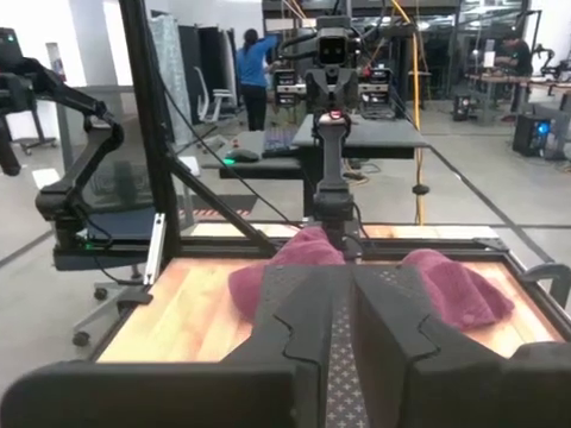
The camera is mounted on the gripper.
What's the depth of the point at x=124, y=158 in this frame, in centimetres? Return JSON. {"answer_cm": 195}
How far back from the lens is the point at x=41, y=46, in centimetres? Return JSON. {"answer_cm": 479}
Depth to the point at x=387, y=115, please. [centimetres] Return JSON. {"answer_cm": 169}
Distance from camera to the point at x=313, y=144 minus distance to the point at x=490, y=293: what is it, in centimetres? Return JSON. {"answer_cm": 67}
